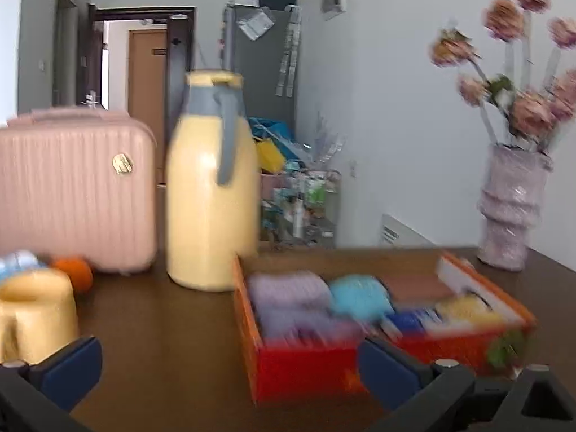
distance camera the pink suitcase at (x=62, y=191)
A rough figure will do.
58 cm.
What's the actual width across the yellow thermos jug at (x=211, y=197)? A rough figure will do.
14 cm.
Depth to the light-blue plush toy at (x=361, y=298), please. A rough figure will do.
53 cm.
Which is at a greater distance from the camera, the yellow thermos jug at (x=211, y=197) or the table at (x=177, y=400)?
The yellow thermos jug.
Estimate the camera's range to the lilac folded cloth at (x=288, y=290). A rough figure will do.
53 cm.
